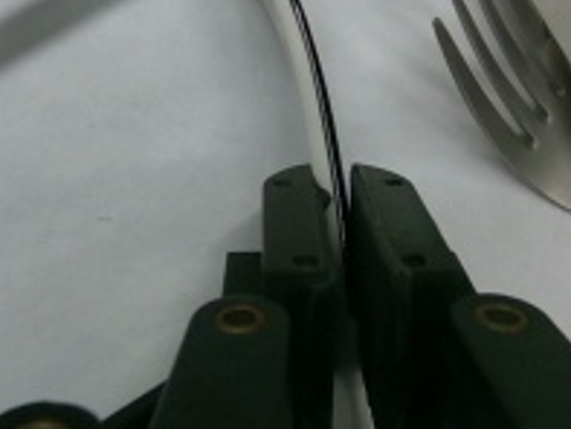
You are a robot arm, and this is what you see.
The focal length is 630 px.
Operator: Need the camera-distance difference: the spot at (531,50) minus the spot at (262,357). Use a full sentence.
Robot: Along the viewing axis, the spot at (531,50) lies beyond the spot at (262,357) by 5.1 cm.
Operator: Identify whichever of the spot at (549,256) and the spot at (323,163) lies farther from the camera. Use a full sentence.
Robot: Of the spot at (549,256) and the spot at (323,163), the one sitting further away is the spot at (549,256).
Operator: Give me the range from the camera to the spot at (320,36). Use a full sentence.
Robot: In camera coordinates, the spot at (320,36) has a depth of 11.6 cm.
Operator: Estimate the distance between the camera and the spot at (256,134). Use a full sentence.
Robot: In camera coordinates, the spot at (256,134) has a depth of 11.4 cm.
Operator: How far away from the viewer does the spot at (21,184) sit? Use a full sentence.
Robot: The distance from the camera to the spot at (21,184) is 10.7 cm.
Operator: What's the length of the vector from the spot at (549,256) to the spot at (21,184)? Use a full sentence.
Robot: The segment joining the spot at (549,256) and the spot at (21,184) has a length of 9.9 cm.
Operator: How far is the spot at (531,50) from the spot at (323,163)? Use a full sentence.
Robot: The vector from the spot at (531,50) to the spot at (323,163) has a length of 5.1 cm.
